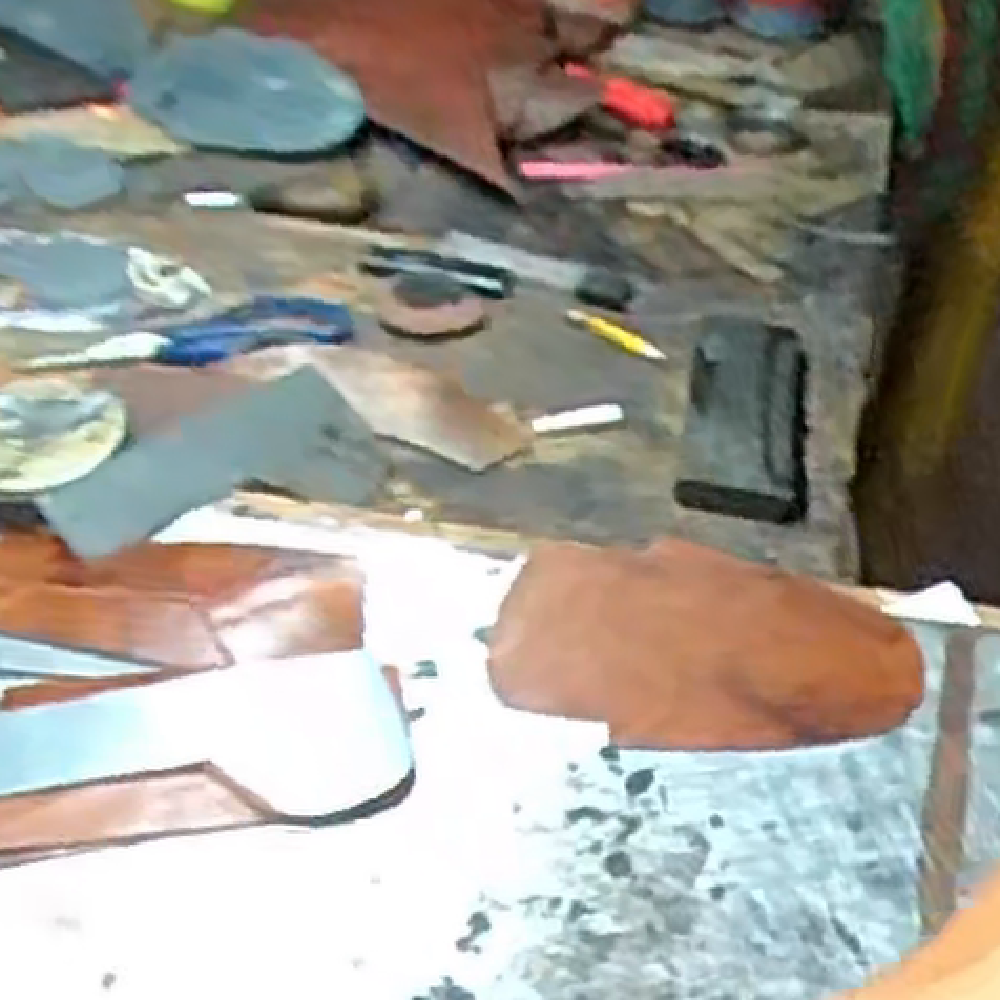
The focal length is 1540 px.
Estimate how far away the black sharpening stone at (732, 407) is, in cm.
71.8
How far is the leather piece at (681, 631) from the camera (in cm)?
56.1
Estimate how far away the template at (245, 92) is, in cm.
99.2
